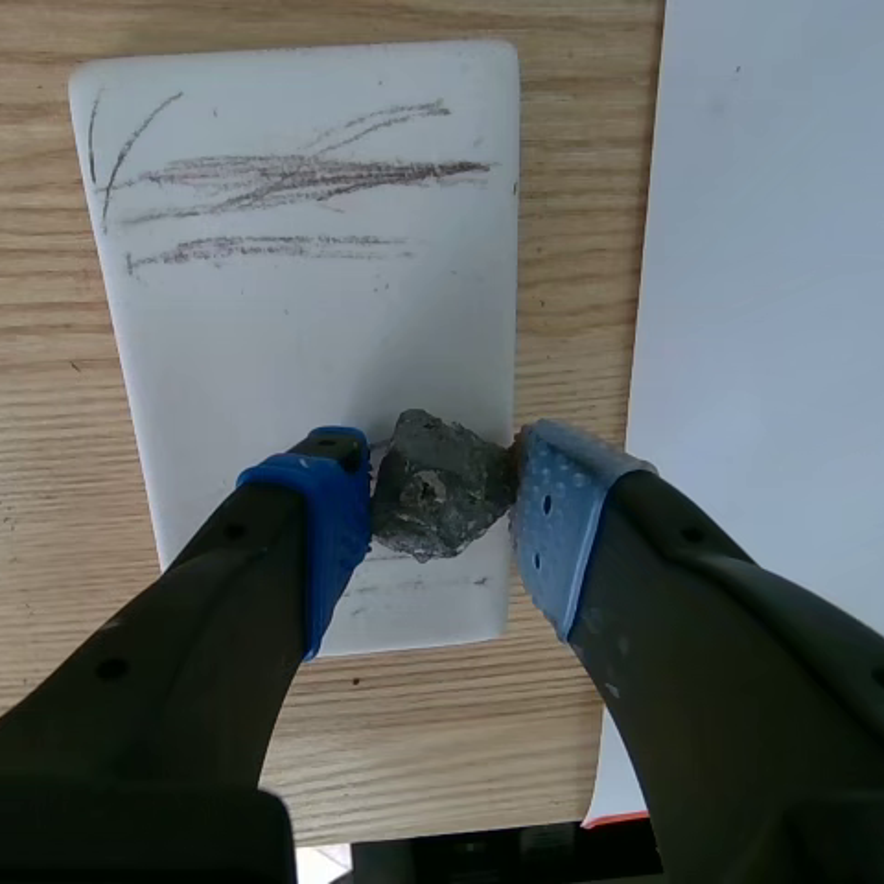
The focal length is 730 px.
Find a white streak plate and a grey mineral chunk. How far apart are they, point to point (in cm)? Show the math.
White streak plate: at (279, 312), depth ≈ 10.8 cm
Grey mineral chunk: at (433, 490), depth ≈ 12.6 cm
Difference across the image ≈ 3.7 cm
Depth difference = 12.6 − 10.8 = 1.8 cm
Straight-line distance = √(difference across the image² + depth difference²) = √(3.7² + 1.8²) = 4.1 cm
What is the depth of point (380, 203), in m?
0.10
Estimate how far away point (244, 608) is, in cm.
9.0
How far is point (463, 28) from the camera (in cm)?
10.6
